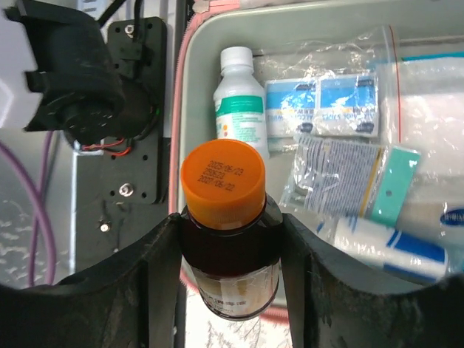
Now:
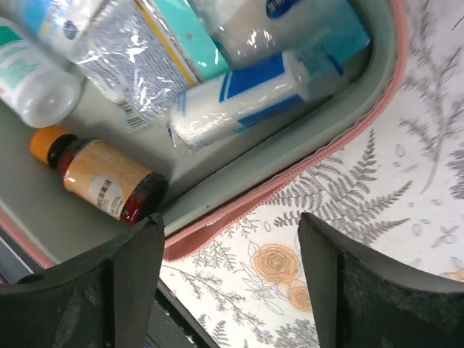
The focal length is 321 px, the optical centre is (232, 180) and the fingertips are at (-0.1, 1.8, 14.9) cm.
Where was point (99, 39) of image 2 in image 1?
[334, 151]
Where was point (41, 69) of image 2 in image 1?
[260, 143]
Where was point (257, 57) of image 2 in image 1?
[420, 235]
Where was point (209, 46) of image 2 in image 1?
[395, 206]
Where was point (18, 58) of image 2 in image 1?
[253, 126]
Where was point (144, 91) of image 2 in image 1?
[327, 194]
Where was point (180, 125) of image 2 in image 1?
[343, 236]
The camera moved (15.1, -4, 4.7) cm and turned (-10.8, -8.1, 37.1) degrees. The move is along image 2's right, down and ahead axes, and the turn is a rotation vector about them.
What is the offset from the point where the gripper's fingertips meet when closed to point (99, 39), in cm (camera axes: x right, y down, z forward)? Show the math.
Match in image 1: (334, 151)
Lens distortion: small
Corrected for the turn = (334, 151) rotated by (10.8, 8.1, -37.1) degrees = (327, 11)
Parallax in x = 327 - 99 = 228 px
Pixels from centre = 327 - 232 = 95 px
Depth = (focal length * move right - pixels from centre * move ahead) / parallax = (321 * 15.1 - 95 * 4.7) / 228 = (4847.1 - 446.5) / 228 = 4400.6 / 228 = 19.3 cm
Right of the camera ≈ -8.1 cm
Down from the camera ≈ -8.6 cm
From the fingertips = (right, down, depth) - fingertips = (-8.1, -8.6, 19.3) - (-0.1, 1.8, 14.9) = (-8.0, -10.4, 4.4) cm
Would the fingertips close on that exact spot? no
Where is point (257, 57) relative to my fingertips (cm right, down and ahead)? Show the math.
Match in image 1: (420, 235)
Lens distortion: small
Corrected for the turn = (420, 235) rotated by (10.8, 8.1, -37.1) degrees = (464, 25)
Parallax in x = 464 - 257 = 207 px
Pixels from centre = 464 - 232 = 232 px
Depth = (focal length * move right - pixels from centre * move ahead) / parallax = (321 * 15.1 - 232 * 4.7) / 207 = (4847.1 - 1090.4) / 207 = 3756.7 / 207 = 18.1 cm
Right of the camera = (x - centre x) * depth / focal length = (257 - 232) * 18.1 / 321 = 1.4 cm
Down from the camera = (y - centre y) * depth / focal length = (57 - 180) * 18.1 / 321 = -6.9 cm
From the fingertips = (right, down, depth) - fingertips = (1.4, -6.9, 18.1) - (-0.1, 1.8, 14.9) = (1.5, -8.7, 3.2) cm
Would the fingertips close on that exact spot? no
